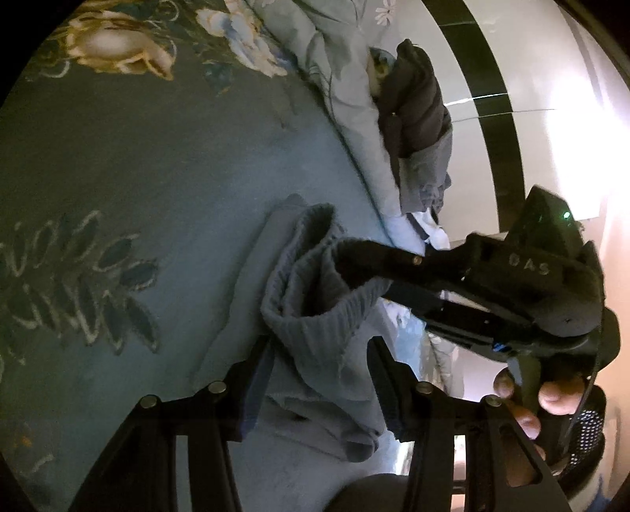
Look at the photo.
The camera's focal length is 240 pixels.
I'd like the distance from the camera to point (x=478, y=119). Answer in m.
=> ~1.037 metres.
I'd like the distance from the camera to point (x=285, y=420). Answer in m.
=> ~0.160 metres.
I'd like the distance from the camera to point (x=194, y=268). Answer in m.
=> ~0.129 metres.
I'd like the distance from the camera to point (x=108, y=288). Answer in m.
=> ~0.083 metres.
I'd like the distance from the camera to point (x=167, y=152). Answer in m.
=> ~0.116 metres.
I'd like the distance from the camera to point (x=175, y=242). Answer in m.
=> ~0.119 metres.
